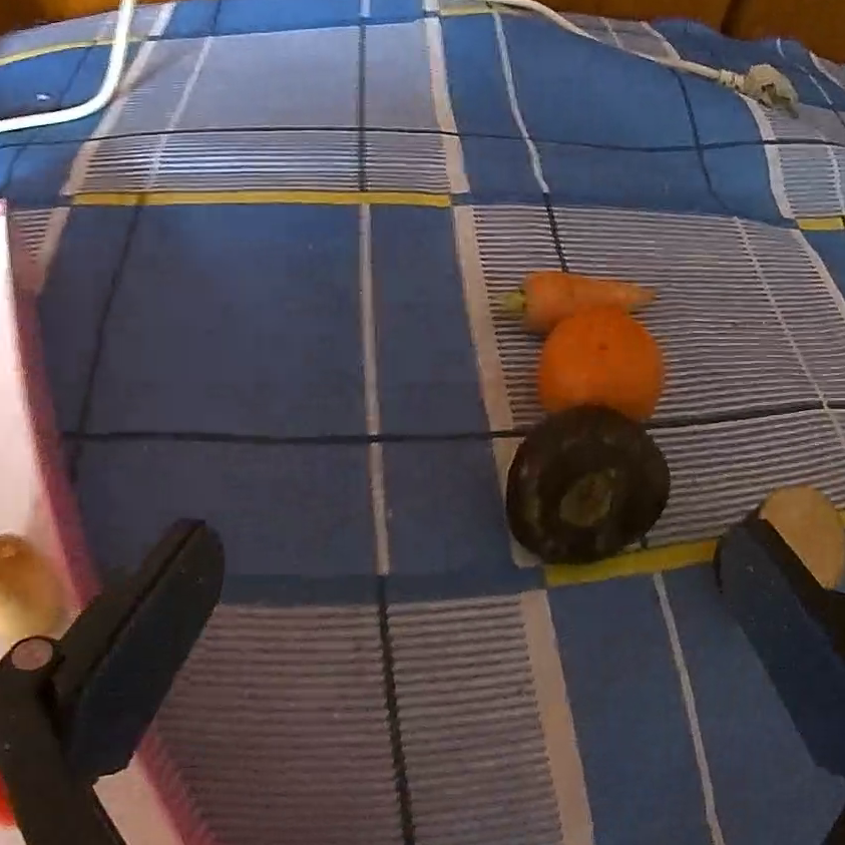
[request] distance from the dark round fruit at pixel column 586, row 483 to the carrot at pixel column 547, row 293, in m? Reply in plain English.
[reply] A straight line from the dark round fruit at pixel column 586, row 483 to the carrot at pixel column 547, row 293 would be 0.076 metres long.
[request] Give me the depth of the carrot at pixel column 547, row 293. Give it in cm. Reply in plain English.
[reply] The z-distance from the camera to the carrot at pixel column 547, row 293 is 20.8 centimetres.
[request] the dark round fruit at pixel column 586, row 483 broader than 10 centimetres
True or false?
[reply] False
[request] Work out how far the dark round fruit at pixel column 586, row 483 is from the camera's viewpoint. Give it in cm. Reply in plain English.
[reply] The range from the camera to the dark round fruit at pixel column 586, row 483 is 15.4 centimetres.
